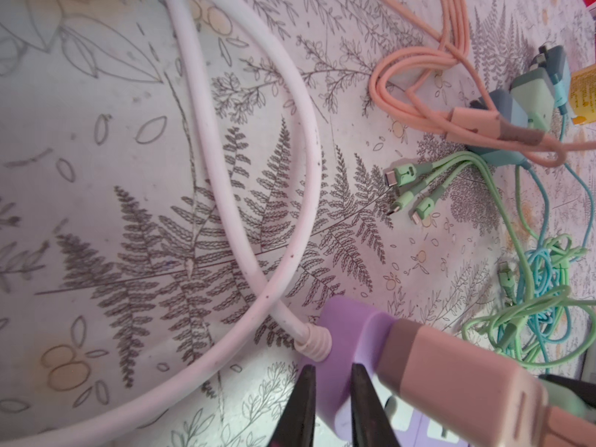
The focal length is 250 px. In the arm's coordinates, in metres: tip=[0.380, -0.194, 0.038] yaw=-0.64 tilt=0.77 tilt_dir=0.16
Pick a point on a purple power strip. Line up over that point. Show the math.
Purple power strip: pixel (341, 329)
Going straight down, the gripper lands at: (322, 372)
Gap right in the image ≈ 0.010 m
Gap up in the image ≈ 0.014 m
Image right, in the arm's axes = (cos(yaw), sin(yaw)) = (cos(-0.64), sin(-0.64)) = (0.802, -0.597)
Image up, in the arm's axes = (-sin(yaw), cos(yaw)) = (0.597, 0.802)
Move = gap right · image right + gap up · image up = 0.010 · (0.802, -0.597) + 0.014 · (0.597, 0.802) = (0.016, 0.005) m
Target = tip + move = (0.380, -0.194) + (0.016, 0.005) = (0.396, -0.189) m
Distance to move = √(0.016² + 0.005²) = 0.017 m
Already lined up (within 0.02 m)? 0.017 < 0.02, so yes
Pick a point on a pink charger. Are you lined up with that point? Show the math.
Pink charger: pixel (451, 371)
Going straight down, the gripper lands at: (322, 372)
Gap right in the image ≈ 0.028 m
Gap up in the image ≈ 0.006 m
Image right, in the arm's axes = (cos(yaw), sin(yaw)) = (cos(-0.64), sin(-0.64)) = (0.802, -0.597)
Image up, in the arm's axes = (-sin(yaw), cos(yaw)) = (0.597, 0.802)
Move = gap right · image right + gap up · image up = 0.028 · (0.802, -0.597) + 0.006 · (0.597, 0.802) = (0.026, -0.012) m
Target = tip + move = (0.380, -0.194) + (0.026, -0.012) = (0.406, -0.206) m
Distance to move = √(0.026² + (-0.012)²) = 0.029 m
Lined up (within 0.02 m)? 0.029 ≥ 0.02, so no
